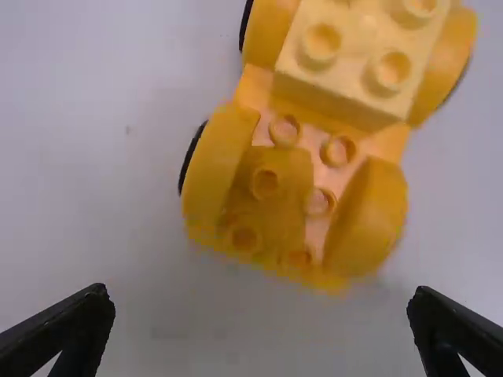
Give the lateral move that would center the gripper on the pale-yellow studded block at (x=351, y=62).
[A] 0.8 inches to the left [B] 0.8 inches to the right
[B]
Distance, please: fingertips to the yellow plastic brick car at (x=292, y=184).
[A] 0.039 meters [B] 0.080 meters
[A]
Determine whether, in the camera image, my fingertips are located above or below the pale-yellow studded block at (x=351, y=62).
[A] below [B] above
[A]
